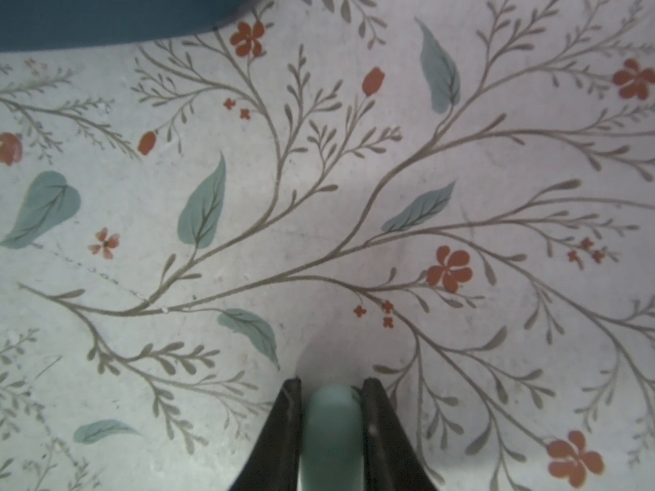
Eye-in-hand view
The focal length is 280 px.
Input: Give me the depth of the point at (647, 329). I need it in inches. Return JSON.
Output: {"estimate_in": 3.8}
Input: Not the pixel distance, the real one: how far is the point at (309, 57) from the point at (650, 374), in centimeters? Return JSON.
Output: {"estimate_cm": 16.1}
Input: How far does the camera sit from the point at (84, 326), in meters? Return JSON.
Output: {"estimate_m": 0.103}
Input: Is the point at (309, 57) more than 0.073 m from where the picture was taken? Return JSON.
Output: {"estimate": true}
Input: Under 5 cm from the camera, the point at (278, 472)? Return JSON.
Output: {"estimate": false}
